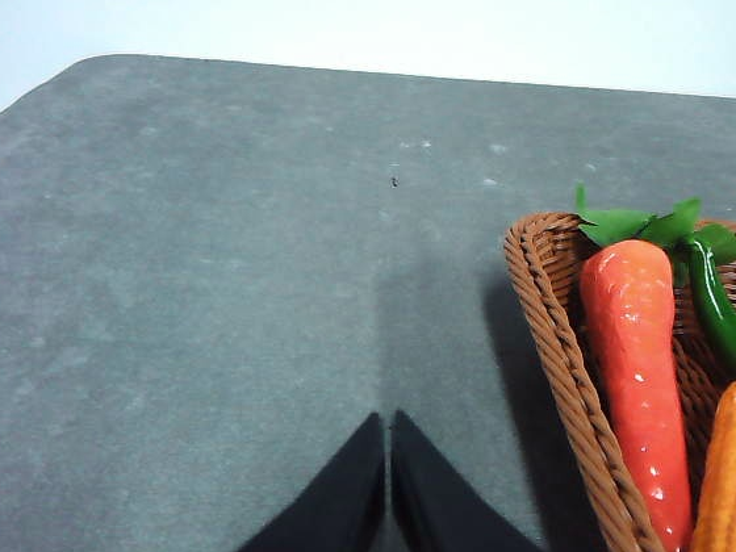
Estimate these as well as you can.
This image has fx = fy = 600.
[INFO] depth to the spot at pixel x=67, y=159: 18.8in
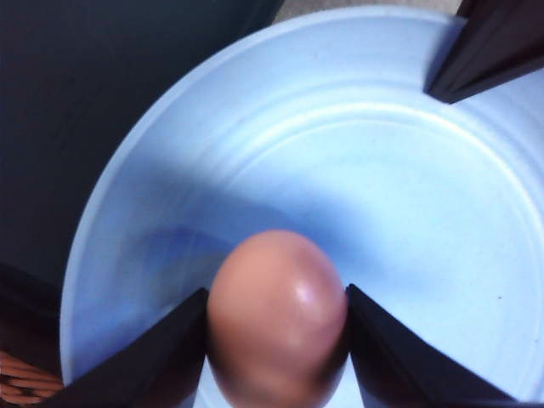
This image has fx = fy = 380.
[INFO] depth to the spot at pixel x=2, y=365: 6.4in
